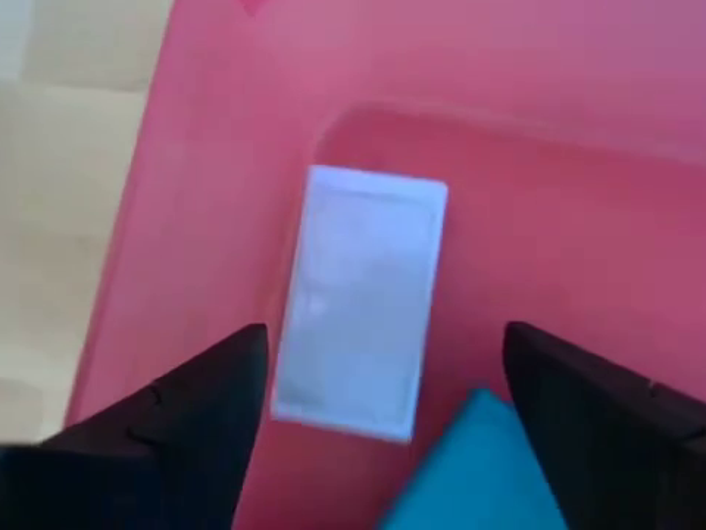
**Question:** From the camera, how far is the teal block @ (x=481, y=464)? A rough figure will do.
**Answer:** 11 centimeters

**Question:** From the camera, how far is the pale lilac block @ (x=364, y=301)? A rough figure will do.
**Answer:** 12 centimeters

**Question:** From the camera, how far is the point at (x=369, y=233)? A rough figure will do.
**Answer:** 12 centimeters

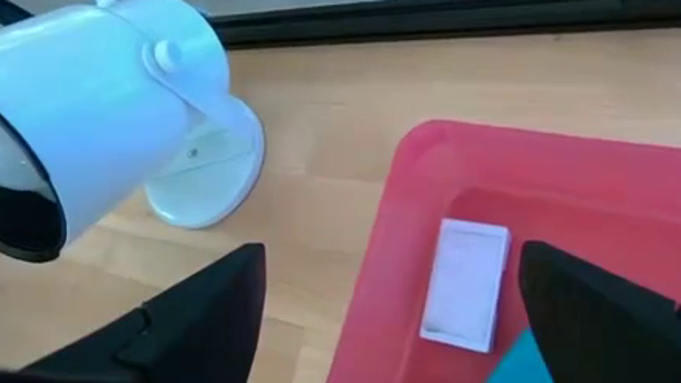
**Question:** From the camera, how far is the white block @ (x=466, y=282)? A rough figure will do.
**Answer:** 25 centimeters

**Question:** From the camera, how far is the point at (x=270, y=0)? A rough figure will do.
**Answer:** 168 centimeters

**Question:** From the camera, how far is the point at (x=100, y=27)? A rough figure will do.
**Answer:** 26 centimeters

